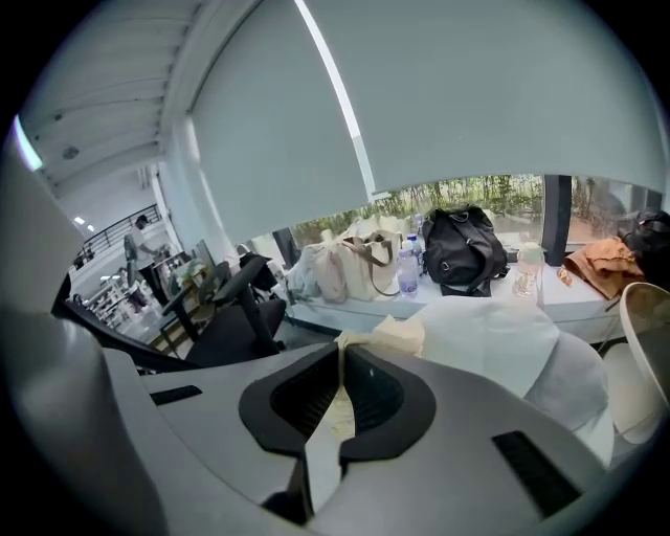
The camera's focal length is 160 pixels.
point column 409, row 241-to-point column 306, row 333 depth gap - 55cm
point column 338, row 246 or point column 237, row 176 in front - point column 338, row 246
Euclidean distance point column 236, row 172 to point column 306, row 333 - 138cm
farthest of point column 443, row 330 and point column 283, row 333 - point column 283, row 333
